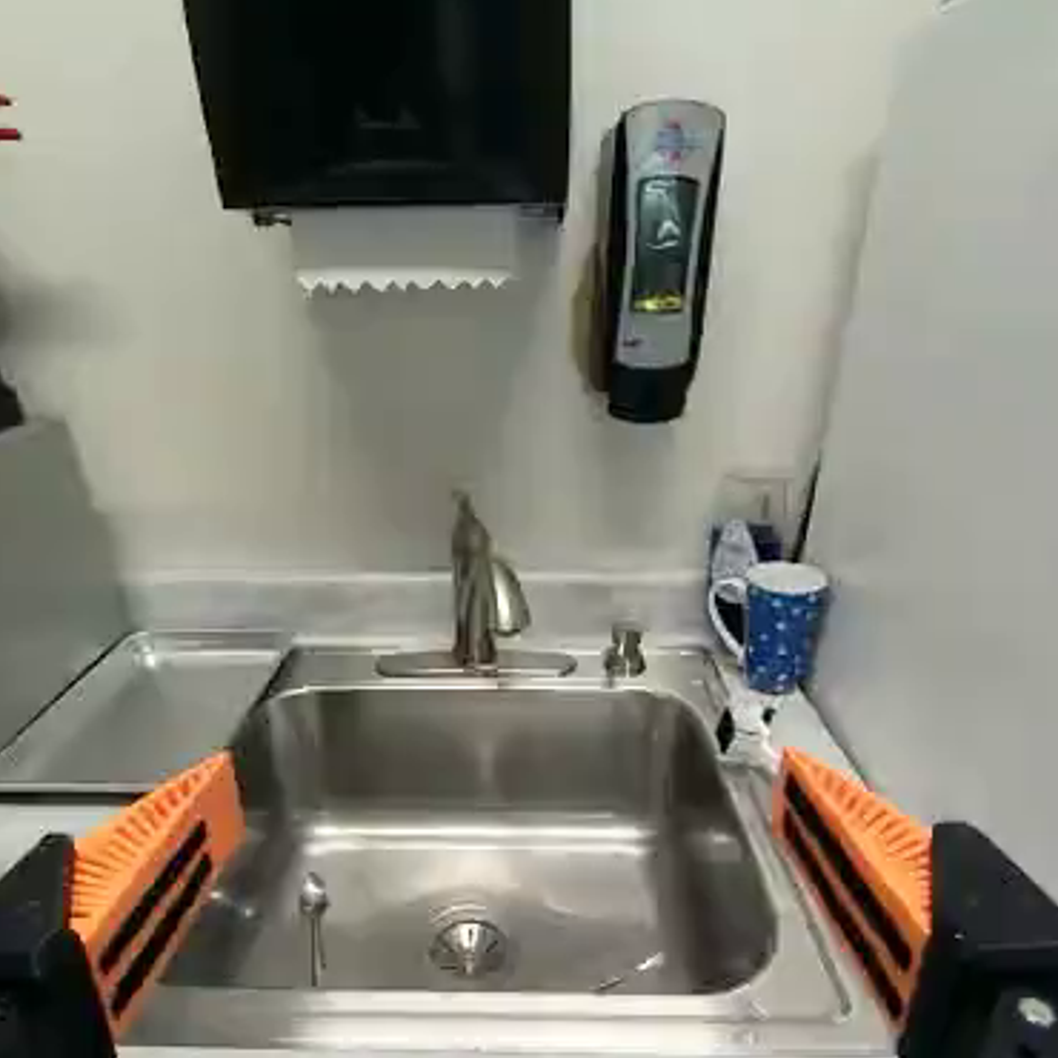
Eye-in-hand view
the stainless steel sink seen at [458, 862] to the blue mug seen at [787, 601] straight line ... 508 millimetres
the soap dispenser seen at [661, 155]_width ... 104 millimetres
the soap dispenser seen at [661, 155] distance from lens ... 648 millimetres
